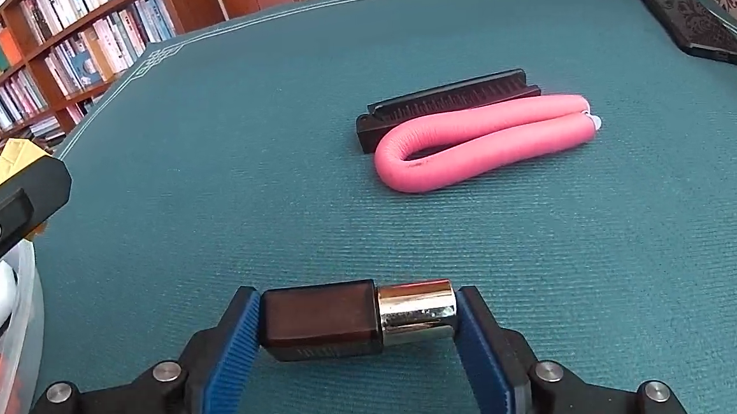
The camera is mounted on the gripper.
If you faced the camera, which of your ears, right or left, would be farther from the pink foam curler @ x=496, y=135? Answer: right
Suppose a fan blew on the pink foam curler @ x=496, y=135 from the side that faces away from the centre of the picture. Which way would it get pushed, right or left? Answer: left
